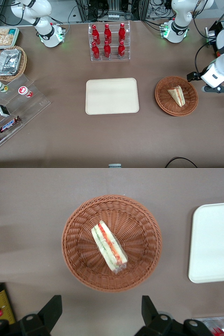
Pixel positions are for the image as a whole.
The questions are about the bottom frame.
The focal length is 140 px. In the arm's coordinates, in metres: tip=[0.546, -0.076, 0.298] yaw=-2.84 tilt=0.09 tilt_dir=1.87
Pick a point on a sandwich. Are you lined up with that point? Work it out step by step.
Sandwich: at (109, 251)
Where the gripper would land: (107, 255)
Error right in the picture ≈ 0.005 m
Error up in the picture ≈ 0.008 m
Picture right, in the arm's axes = (cos(yaw), sin(yaw)) = (cos(-2.84), sin(-2.84)) = (-0.955, -0.297)
Picture up, in the arm's axes = (-sin(yaw), cos(yaw)) = (0.297, -0.955)
Move = error right * picture right + error up * picture up = 0.005 * (-0.955, -0.297) + 0.008 * (0.297, -0.955) = (-0.002, -0.009) m
Goal = tip + move = (0.546, -0.076) + (-0.002, -0.009) = (0.544, -0.085) m
Length of the move = sqrt((-0.002)^2 + (-0.009)^2) = 0.009 m
Lined up (within 0.02 m)? 0.009 < 0.02, so yes
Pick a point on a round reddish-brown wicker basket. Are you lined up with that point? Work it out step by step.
Round reddish-brown wicker basket: at (72, 234)
Where the gripper would land: (107, 255)
Error right in the picture ≈ -0.107 m
Error up in the picture ≈ 0.045 m
Picture right, in the arm's axes = (cos(yaw), sin(yaw)) = (cos(-2.84), sin(-2.84)) = (-0.955, -0.297)
Picture up, in the arm's axes = (-sin(yaw), cos(yaw)) = (0.297, -0.955)
Move = error right * picture right + error up * picture up = -0.107 * (-0.955, -0.297) + 0.045 * (0.297, -0.955) = (0.116, -0.011) m
Goal = tip + move = (0.546, -0.076) + (0.116, -0.011) = (0.662, -0.087) m
Length of the move = sqrt(0.116^2 + (-0.011)^2) = 0.117 m
Lined up (within 0.02 m)? 0.117 >= 0.02, so no
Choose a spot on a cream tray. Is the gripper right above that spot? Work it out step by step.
Cream tray: at (208, 243)
Where the gripper would land: (107, 255)
Error right in the picture ≈ 0.334 m
Error up in the picture ≈ 0.006 m
Picture right, in the arm's axes = (cos(yaw), sin(yaw)) = (cos(-2.84), sin(-2.84)) = (-0.955, -0.297)
Picture up, in the arm's axes = (-sin(yaw), cos(yaw)) = (0.297, -0.955)
Move = error right * picture right + error up * picture up = 0.334 * (-0.955, -0.297) + 0.006 * (0.297, -0.955) = (-0.317, -0.105) m
Goal = tip + move = (0.546, -0.076) + (-0.317, -0.105) = (0.229, -0.181) m
Length of the move = sqrt((-0.317)^2 + (-0.105)^2) = 0.334 m
Lined up (within 0.02 m)? 0.334 >= 0.02, so no
